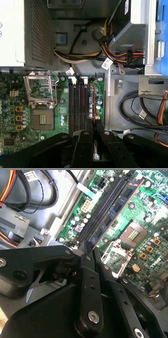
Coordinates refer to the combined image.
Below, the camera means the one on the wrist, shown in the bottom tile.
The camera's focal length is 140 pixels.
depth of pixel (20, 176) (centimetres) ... 19.1
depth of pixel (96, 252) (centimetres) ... 14.5
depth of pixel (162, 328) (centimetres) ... 7.9
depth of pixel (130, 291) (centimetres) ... 10.5
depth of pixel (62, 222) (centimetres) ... 25.9
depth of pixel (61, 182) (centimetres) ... 22.9
